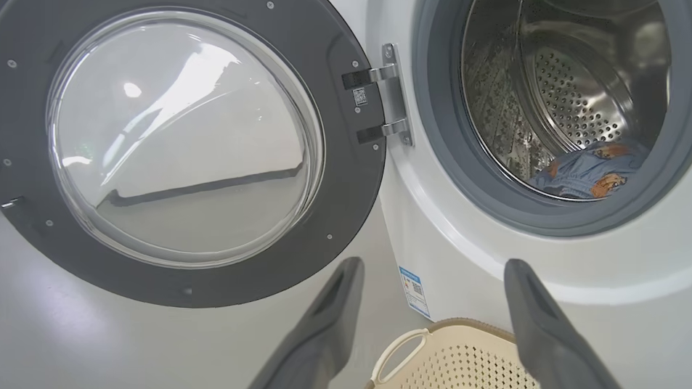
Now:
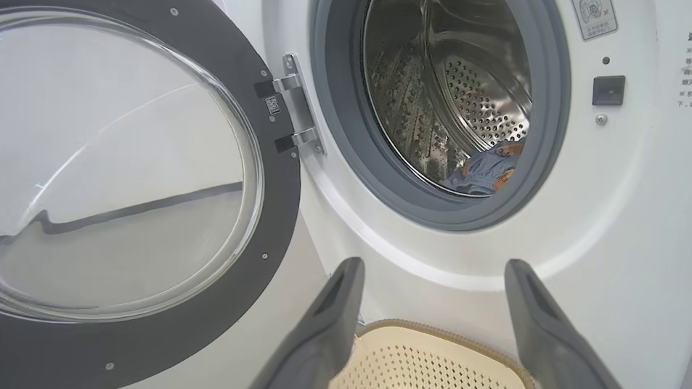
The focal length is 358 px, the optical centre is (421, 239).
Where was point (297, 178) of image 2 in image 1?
[377, 169]
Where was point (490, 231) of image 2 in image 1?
[589, 241]
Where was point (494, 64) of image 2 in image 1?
[594, 58]
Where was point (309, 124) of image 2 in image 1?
[401, 115]
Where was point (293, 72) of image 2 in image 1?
[392, 61]
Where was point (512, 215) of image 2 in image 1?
[620, 225]
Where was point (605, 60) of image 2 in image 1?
out of view
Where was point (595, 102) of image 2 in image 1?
out of view
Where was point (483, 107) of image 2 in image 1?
[574, 103]
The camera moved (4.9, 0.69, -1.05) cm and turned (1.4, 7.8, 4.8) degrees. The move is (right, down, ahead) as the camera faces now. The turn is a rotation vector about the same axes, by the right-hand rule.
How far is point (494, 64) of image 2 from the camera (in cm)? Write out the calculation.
In image 1: (594, 58)
Lens distortion: small
With the camera's turn undone = (594, 58) rotated by (-1.4, -7.8, -4.8) degrees = (522, 67)
Disparity in x = 522 - 494 = 28 px
Pixels from centre = 522 - 421 = 101 px
Depth = (focal length * move right - pixels from centre * move ahead) / disparity = (358 * 4.9 - 101 * (-1.05)) / 28 = (1754.2 - (-106.05)) / 28 = 1860.25 / 28 = 66.4 cm
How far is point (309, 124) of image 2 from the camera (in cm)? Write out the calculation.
In image 1: (401, 115)
Lens distortion: small
With the camera's turn undone = (401, 115) rotated by (-1.4, -7.8, -4.8) degrees = (342, 127)
Disparity in x = 342 - 309 = 33 px
Pixels from centre = 342 - 421 = -79 px
Depth = (focal length * move right - pixels from centre * move ahead) / disparity = (358 * 4.9 - (-79) * (-1.05)) / 33 = (1754.2 - 82.95) / 33 = 1671.25 / 33 = 50.6 cm
